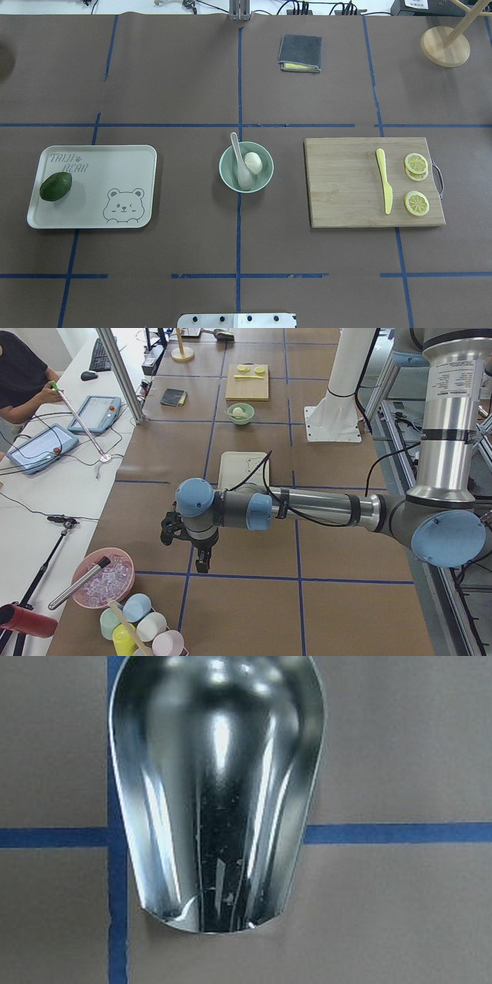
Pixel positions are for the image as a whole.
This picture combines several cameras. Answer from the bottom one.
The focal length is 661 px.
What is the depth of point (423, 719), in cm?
33.5
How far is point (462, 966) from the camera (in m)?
0.34
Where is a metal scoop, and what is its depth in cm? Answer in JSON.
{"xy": [216, 772], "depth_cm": 30.4}
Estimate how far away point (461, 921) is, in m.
0.34
